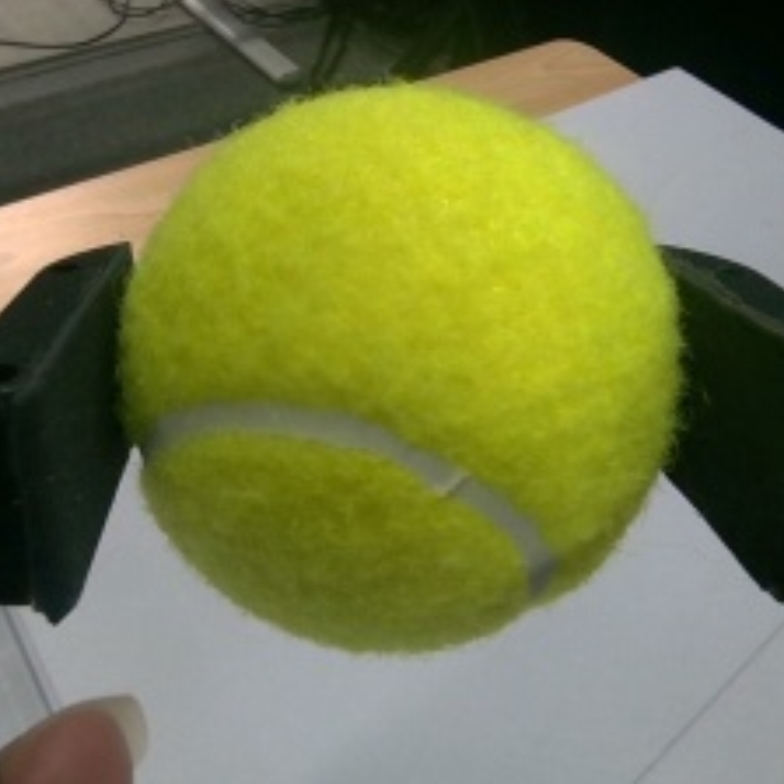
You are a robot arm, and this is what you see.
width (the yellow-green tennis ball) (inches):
2.1
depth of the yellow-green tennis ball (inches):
2.4
